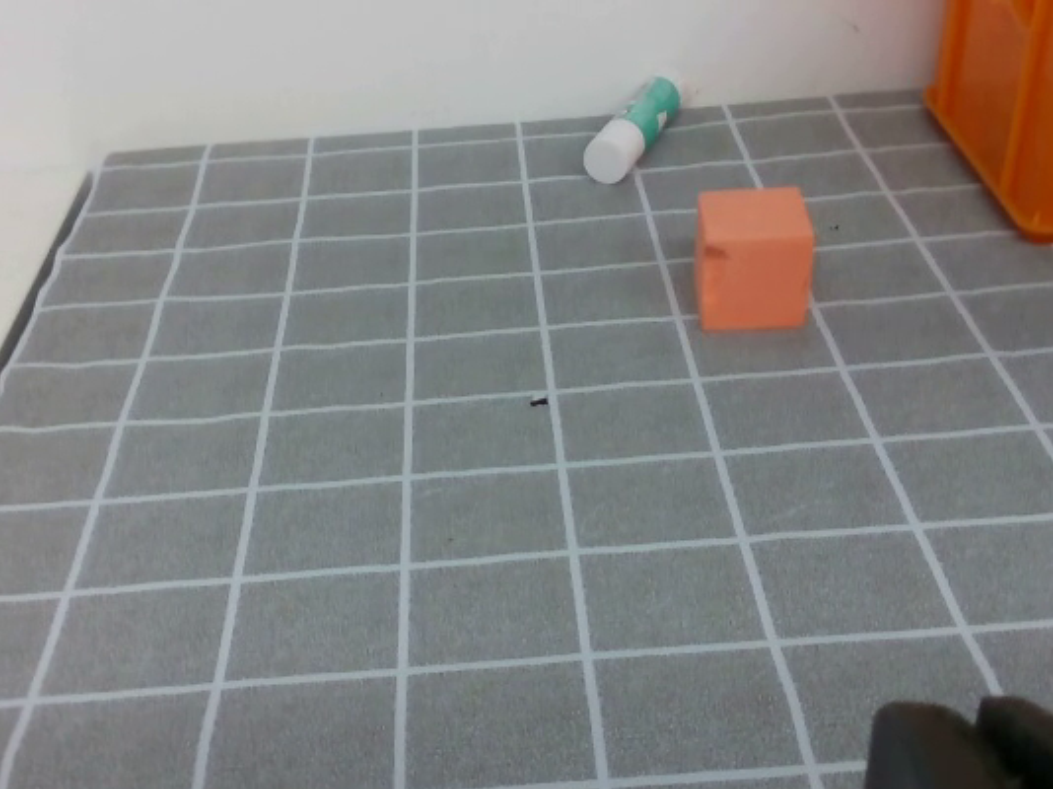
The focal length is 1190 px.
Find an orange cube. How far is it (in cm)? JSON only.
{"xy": [754, 245], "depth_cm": 41.2}
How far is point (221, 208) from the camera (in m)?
0.55
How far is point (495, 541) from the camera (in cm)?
35.6
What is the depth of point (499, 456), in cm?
38.8
